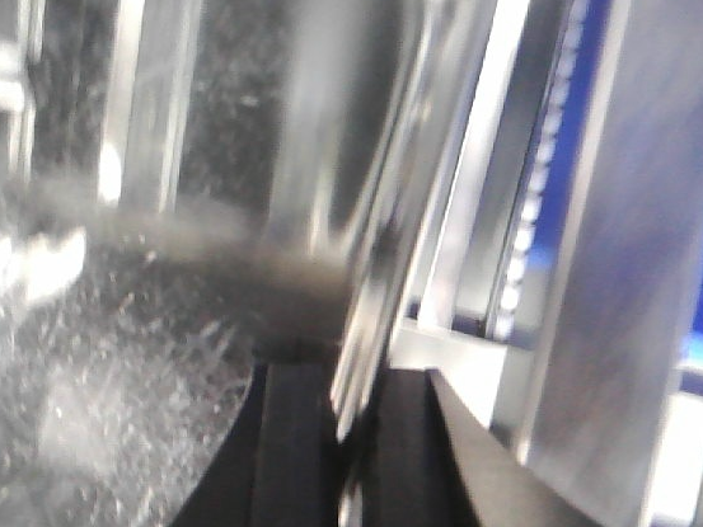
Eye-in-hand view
the surface at (x=183, y=520) or the surface at (x=85, y=302) farther away: The surface at (x=85, y=302).
depth of the surface at (x=580, y=158): 7 in.
the surface at (x=9, y=328) camera range: 8 in.
depth to the surface at (x=281, y=264): 8 in.
the surface at (x=415, y=186) camera depth: 8 in.
the surface at (x=351, y=274) range from camera: 8 in.
the surface at (x=183, y=520) ↔ the surface at (x=415, y=186) distance: 6 in.
